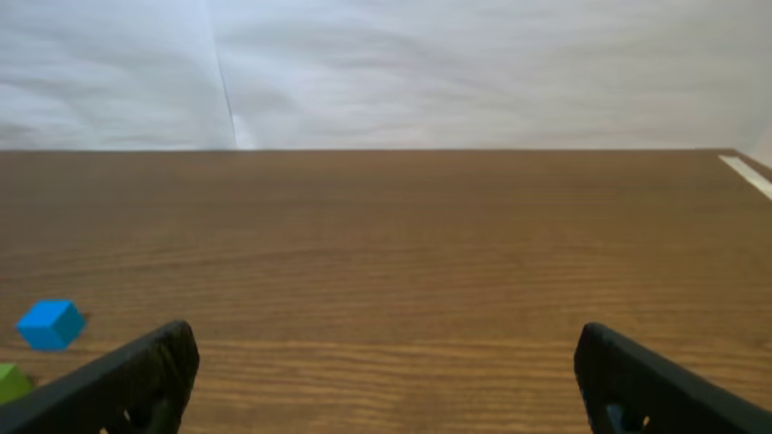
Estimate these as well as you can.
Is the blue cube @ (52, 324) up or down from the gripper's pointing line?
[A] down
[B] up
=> [A]
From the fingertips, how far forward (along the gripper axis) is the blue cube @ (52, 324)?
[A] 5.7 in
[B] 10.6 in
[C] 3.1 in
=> [A]
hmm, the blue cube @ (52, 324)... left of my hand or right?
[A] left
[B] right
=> [A]
